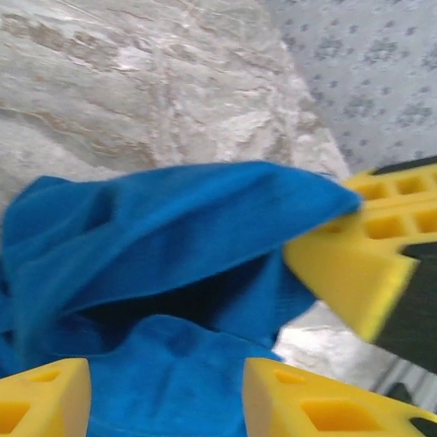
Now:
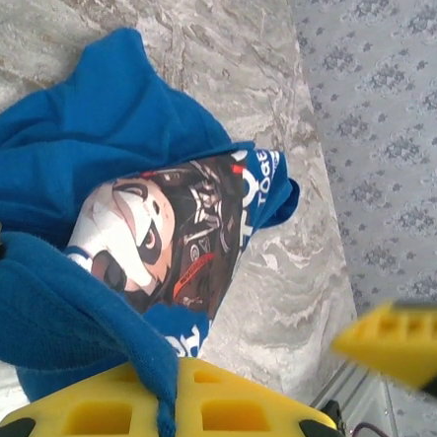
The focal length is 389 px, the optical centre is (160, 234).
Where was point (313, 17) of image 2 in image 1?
[295, 17]
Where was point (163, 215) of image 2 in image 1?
moved
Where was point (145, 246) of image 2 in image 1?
moved
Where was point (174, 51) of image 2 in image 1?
[157, 70]
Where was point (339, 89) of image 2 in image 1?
[337, 75]
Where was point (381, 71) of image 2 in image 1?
[373, 47]
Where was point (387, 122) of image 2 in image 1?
[391, 94]
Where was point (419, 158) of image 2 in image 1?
[434, 119]
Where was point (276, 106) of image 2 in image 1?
[271, 101]
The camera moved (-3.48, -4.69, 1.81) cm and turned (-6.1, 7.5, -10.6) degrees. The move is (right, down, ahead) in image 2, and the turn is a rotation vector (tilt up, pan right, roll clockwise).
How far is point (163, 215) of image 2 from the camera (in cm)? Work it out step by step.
In image 1: it moved, so can't triangulate
Depth by eye ≈ 23.4 cm
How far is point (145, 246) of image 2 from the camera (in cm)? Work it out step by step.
In image 1: it moved, so can't triangulate
Depth by eye ≈ 21.8 cm
